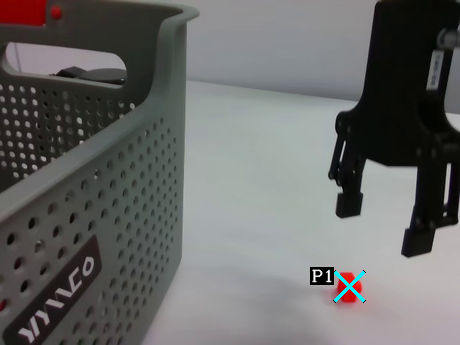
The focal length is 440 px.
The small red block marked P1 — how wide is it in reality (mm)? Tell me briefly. Maybe 18 mm.
